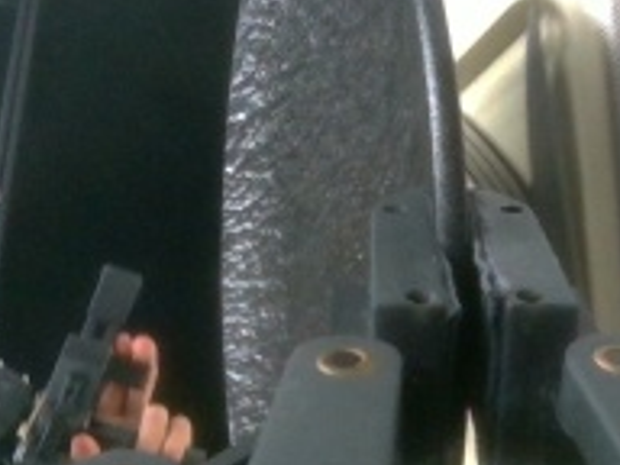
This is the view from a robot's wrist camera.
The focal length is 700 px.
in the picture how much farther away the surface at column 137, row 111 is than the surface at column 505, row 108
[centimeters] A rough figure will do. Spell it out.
Ninety-one centimetres
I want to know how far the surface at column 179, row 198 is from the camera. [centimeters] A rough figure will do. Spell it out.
One hundred thirteen centimetres
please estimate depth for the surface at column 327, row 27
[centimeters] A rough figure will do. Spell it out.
Nineteen centimetres
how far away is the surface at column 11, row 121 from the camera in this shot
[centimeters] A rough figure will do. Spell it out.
One hundred nine centimetres
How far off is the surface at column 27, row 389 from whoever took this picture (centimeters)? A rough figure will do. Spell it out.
Forty-eight centimetres
